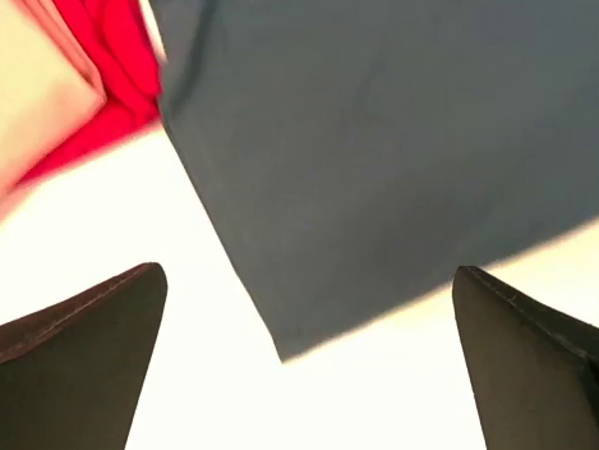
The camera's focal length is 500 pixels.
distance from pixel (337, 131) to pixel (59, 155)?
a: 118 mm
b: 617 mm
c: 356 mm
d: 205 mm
d
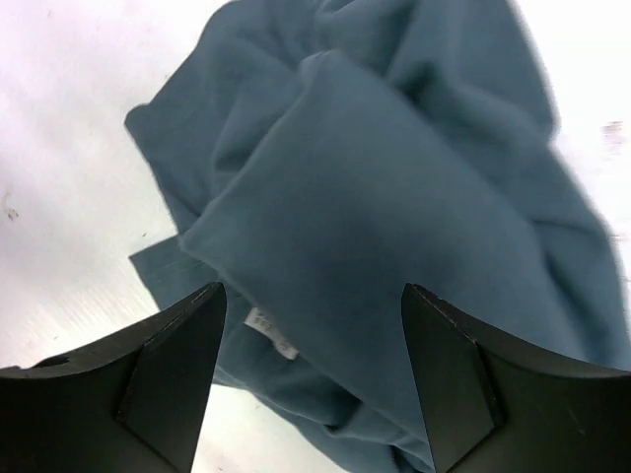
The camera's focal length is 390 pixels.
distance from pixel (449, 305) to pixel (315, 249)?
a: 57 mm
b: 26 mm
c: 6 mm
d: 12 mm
a
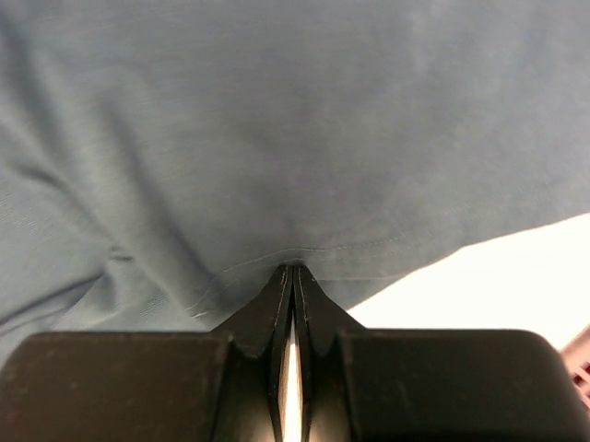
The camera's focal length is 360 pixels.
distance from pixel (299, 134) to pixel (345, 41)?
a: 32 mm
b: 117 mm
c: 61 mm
a
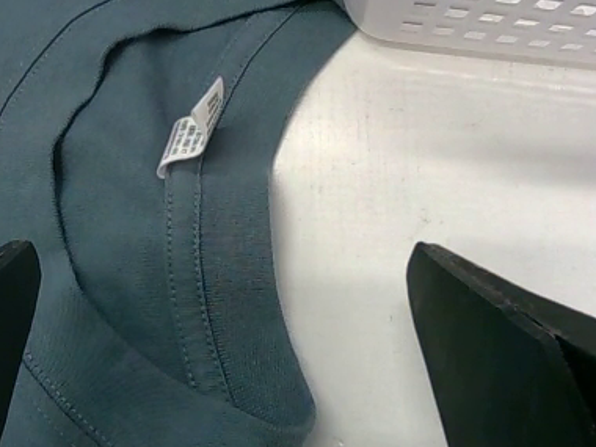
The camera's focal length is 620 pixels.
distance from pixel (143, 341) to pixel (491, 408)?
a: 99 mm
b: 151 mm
a
